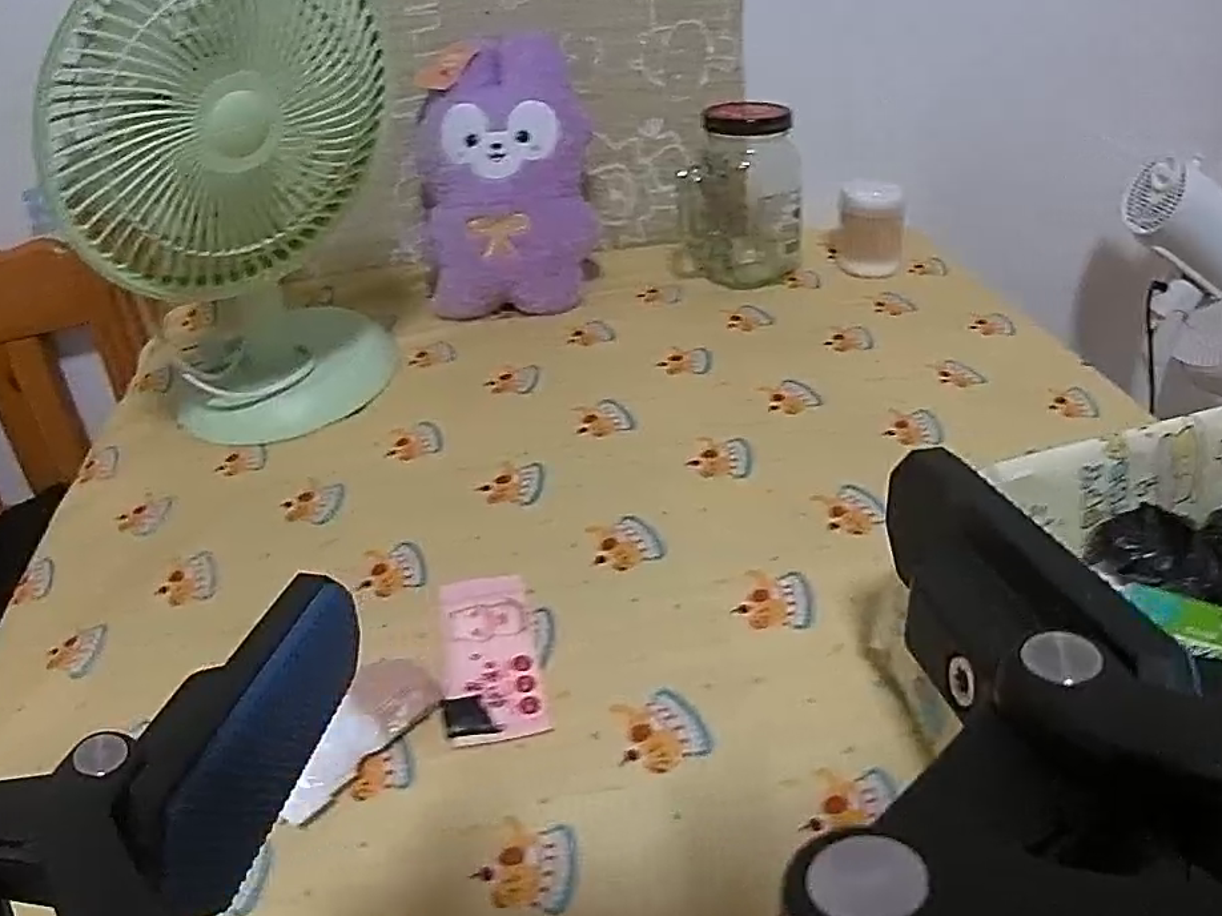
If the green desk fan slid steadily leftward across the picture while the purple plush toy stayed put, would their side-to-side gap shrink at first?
no
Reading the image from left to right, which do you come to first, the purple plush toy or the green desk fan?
the green desk fan
